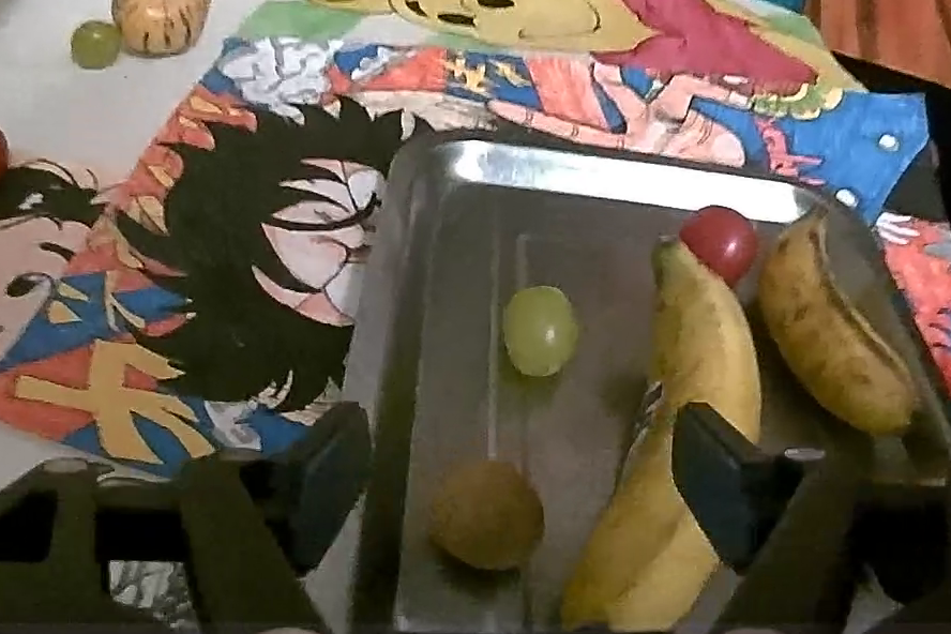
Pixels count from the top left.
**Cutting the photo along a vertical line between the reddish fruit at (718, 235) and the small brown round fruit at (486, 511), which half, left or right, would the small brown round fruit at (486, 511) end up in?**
left

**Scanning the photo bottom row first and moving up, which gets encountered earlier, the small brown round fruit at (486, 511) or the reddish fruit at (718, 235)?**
the small brown round fruit

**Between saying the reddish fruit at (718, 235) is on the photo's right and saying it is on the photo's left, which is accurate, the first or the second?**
the first

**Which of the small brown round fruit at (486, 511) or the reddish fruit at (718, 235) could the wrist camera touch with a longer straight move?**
the reddish fruit

